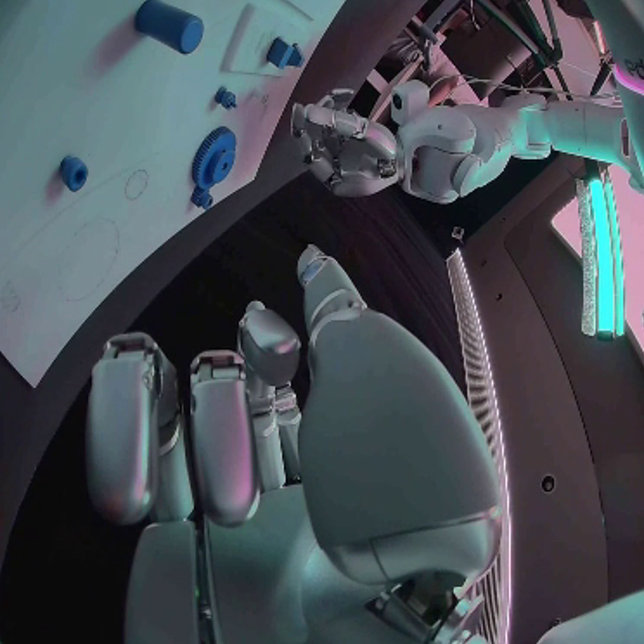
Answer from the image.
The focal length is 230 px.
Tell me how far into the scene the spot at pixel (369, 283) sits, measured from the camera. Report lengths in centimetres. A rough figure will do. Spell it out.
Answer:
One hundred nineteen centimetres
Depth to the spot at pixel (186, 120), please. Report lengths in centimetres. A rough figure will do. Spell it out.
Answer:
Fifteen centimetres
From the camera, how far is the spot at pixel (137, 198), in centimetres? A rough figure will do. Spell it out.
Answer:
Sixteen centimetres
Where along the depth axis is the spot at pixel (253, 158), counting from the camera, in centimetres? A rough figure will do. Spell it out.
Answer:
Thirty-three centimetres
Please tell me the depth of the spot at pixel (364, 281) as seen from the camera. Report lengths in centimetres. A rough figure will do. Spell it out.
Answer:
One hundred sixteen centimetres
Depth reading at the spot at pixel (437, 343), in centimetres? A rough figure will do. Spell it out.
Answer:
One hundred fifty-seven centimetres
